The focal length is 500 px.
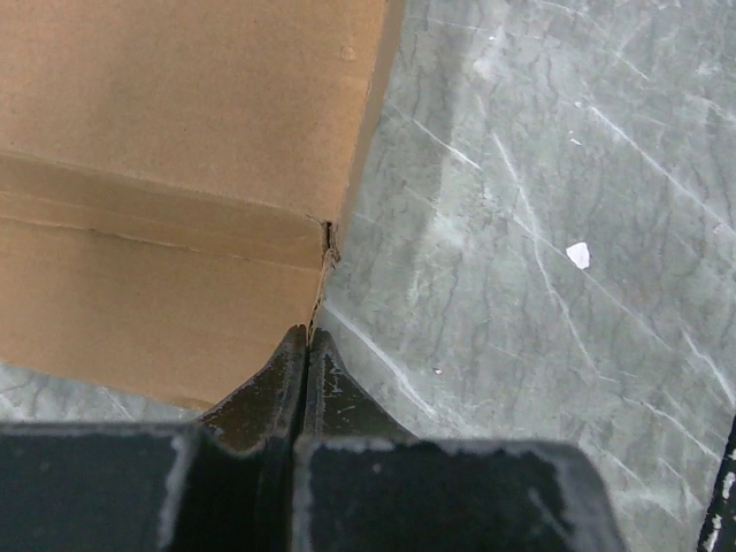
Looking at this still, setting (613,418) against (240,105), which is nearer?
(240,105)

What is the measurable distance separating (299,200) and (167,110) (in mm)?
38

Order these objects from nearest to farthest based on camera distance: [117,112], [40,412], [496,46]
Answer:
[117,112] < [40,412] < [496,46]

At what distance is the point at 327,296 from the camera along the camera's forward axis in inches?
7.18

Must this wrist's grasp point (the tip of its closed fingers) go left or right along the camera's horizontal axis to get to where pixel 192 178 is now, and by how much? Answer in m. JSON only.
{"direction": "left", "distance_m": 0.024}

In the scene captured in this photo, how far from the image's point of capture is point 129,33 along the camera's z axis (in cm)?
11.6

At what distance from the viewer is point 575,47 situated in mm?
201

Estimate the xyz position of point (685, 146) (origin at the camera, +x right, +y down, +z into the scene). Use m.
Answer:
(0.123, -0.050, 0.200)

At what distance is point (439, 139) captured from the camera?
0.630 feet

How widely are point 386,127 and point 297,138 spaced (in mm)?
81

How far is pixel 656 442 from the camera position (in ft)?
0.610

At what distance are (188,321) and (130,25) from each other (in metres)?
0.093

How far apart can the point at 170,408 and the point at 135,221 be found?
0.224ft

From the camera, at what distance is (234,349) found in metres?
0.170

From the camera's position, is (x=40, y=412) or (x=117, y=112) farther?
(x=40, y=412)

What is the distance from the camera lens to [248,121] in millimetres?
117

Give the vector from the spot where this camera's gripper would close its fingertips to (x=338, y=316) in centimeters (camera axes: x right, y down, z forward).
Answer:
(0.6, -0.3, 3.3)

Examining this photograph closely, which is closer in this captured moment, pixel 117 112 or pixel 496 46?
pixel 117 112

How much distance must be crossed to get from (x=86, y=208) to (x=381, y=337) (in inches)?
4.17

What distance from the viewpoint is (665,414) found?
0.615 feet

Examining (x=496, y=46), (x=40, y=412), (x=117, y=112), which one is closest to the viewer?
(x=117, y=112)

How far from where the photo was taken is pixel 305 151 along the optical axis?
0.118 metres

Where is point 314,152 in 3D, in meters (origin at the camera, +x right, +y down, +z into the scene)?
(-0.013, -0.029, 0.118)

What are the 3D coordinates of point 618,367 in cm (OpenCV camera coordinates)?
(9.1, 3.4, 18.8)

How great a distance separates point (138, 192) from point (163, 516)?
0.104 meters

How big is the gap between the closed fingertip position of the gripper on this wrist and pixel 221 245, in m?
0.042

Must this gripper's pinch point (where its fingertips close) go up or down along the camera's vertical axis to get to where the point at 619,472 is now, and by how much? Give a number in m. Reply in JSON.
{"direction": "down", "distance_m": 0.052}
